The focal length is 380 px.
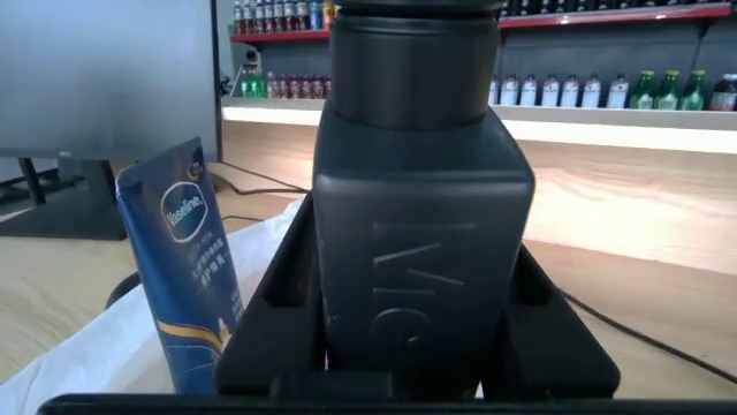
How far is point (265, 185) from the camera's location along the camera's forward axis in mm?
627

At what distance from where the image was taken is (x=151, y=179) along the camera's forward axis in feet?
0.55

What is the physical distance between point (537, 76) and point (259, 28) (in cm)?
135.6

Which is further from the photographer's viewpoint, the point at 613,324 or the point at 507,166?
the point at 613,324

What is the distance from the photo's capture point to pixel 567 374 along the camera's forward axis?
0.07 meters

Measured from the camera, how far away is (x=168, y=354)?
19.2cm

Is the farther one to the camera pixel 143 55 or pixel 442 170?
pixel 143 55

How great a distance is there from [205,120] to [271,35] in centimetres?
156.3

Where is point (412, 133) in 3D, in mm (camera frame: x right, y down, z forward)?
(8, -14, 68)

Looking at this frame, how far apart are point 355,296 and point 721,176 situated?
0.45 meters

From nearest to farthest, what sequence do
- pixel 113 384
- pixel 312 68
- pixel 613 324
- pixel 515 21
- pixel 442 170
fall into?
pixel 442 170, pixel 113 384, pixel 613 324, pixel 515 21, pixel 312 68

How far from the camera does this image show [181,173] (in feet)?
0.61

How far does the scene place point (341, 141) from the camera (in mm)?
68

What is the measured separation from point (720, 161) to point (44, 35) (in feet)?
2.63

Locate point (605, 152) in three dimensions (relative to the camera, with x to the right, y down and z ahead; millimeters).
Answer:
(251, -60, 392)

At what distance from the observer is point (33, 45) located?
19.81 inches

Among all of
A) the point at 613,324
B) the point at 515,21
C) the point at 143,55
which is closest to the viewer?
the point at 613,324

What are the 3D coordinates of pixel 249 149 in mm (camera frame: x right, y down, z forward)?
(-194, -100, 618)

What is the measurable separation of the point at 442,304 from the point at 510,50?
6.453 feet

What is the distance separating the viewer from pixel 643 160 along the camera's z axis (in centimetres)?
37.9

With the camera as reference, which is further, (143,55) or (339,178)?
(143,55)

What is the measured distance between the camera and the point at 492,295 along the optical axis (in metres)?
0.07
